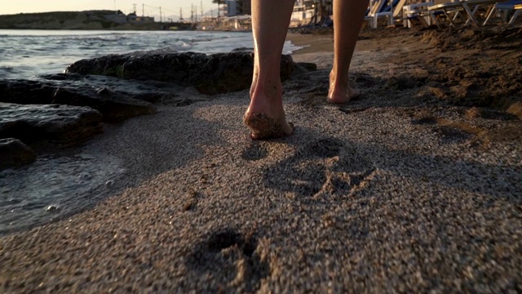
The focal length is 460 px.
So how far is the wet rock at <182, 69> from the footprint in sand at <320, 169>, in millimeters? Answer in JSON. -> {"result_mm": 1044}
